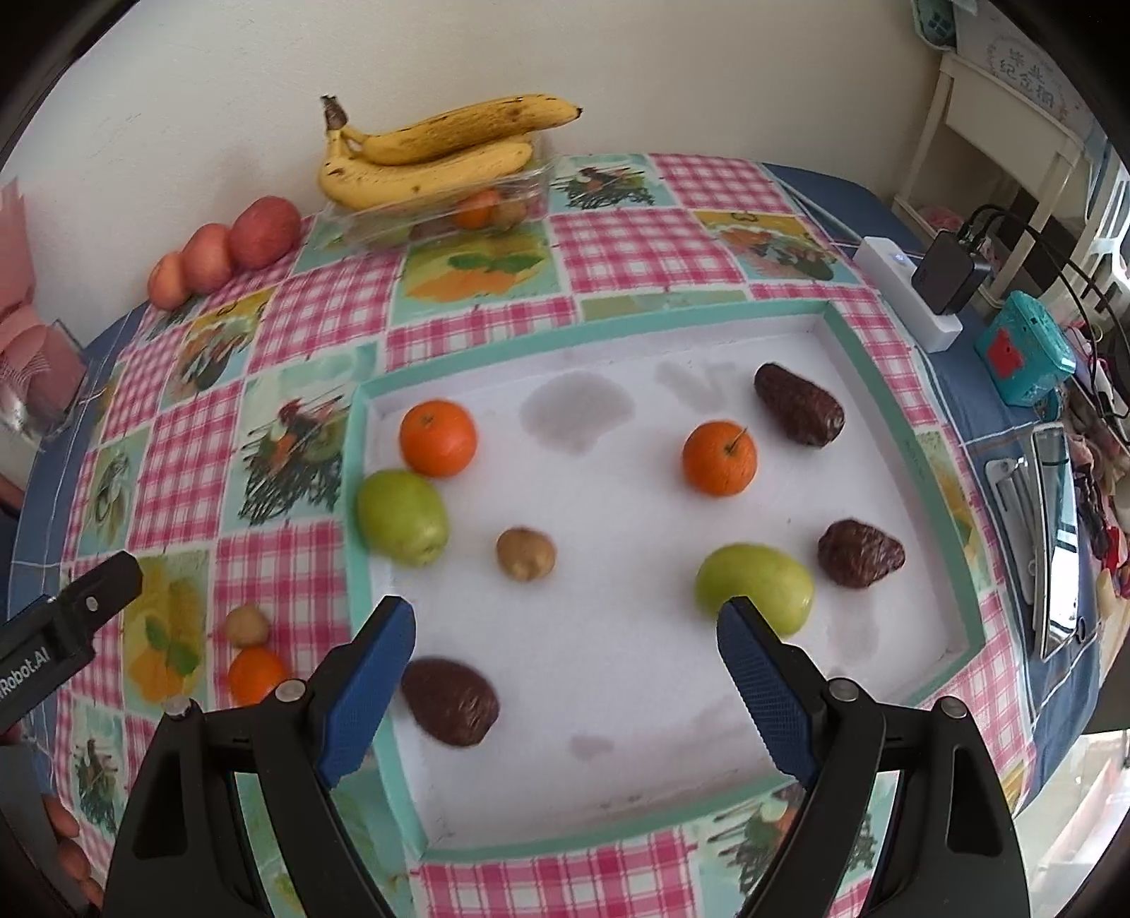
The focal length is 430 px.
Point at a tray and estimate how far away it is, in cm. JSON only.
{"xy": [626, 731], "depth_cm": 16.1}
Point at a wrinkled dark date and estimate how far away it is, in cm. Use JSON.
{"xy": [453, 702], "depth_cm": 14.4}
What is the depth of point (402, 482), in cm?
17.7
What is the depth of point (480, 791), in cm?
15.1
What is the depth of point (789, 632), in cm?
14.8
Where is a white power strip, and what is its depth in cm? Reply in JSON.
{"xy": [884, 263], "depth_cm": 25.4}
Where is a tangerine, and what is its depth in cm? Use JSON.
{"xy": [437, 431], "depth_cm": 18.8}
